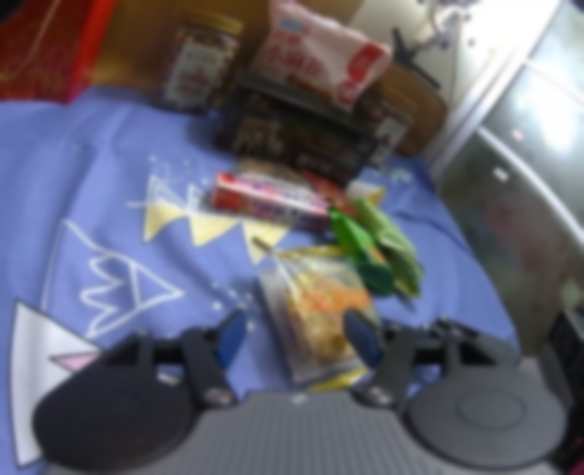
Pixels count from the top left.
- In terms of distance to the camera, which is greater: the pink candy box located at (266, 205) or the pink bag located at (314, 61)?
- The pink bag
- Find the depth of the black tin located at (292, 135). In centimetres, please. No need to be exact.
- 31 centimetres
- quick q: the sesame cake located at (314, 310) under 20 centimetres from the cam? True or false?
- True
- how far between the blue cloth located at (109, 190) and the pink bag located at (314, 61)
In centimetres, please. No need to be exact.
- 36 centimetres
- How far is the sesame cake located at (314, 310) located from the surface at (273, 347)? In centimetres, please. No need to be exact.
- 3 centimetres
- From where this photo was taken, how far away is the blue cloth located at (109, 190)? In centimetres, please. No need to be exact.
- 17 centimetres
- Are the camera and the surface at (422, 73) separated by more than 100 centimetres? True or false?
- False
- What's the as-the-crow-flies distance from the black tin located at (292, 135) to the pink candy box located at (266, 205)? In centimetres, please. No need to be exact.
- 12 centimetres
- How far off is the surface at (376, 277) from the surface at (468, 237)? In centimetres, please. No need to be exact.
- 52 centimetres
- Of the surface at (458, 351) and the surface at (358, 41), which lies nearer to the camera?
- The surface at (458, 351)
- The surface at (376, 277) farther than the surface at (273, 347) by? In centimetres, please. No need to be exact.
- 8 centimetres
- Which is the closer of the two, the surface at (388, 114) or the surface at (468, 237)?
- The surface at (388, 114)
